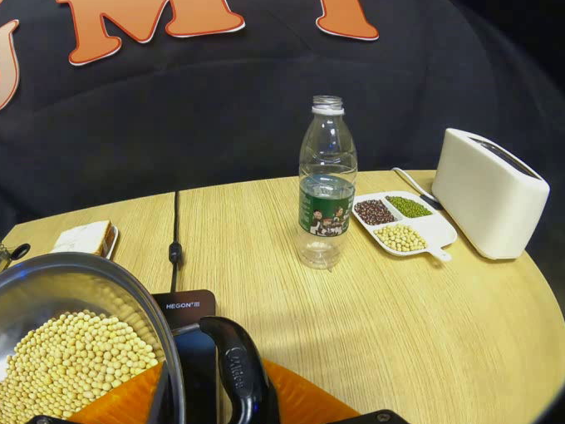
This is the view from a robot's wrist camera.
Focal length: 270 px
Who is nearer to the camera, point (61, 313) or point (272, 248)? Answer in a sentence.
Point (61, 313) is closest.
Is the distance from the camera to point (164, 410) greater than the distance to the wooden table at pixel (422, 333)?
no
